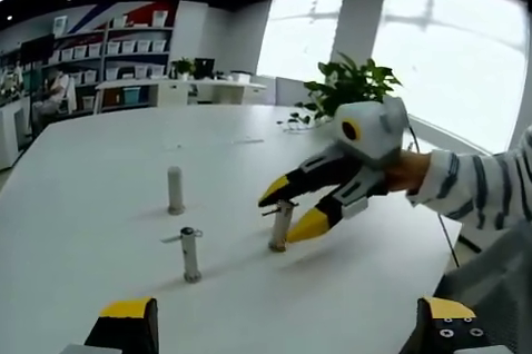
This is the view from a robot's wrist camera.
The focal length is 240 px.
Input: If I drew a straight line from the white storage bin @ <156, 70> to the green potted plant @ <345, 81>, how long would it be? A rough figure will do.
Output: 478 cm.
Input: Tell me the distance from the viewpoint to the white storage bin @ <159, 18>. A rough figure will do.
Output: 330 cm.
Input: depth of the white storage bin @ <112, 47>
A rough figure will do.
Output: 300 cm.
